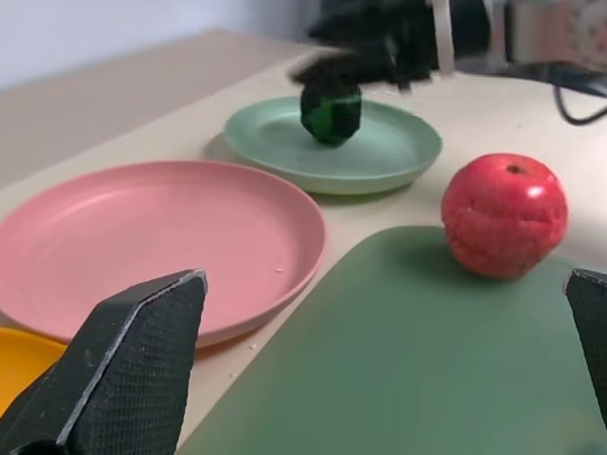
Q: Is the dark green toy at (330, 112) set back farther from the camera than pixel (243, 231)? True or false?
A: true
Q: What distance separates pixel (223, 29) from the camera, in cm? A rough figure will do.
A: 94 centimetres
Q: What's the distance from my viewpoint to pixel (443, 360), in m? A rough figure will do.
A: 0.26 metres
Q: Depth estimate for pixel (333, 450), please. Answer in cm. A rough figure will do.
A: 21 centimetres
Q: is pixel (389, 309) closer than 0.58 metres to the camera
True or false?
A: true
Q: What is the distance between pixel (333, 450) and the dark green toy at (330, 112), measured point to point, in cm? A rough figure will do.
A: 31 centimetres
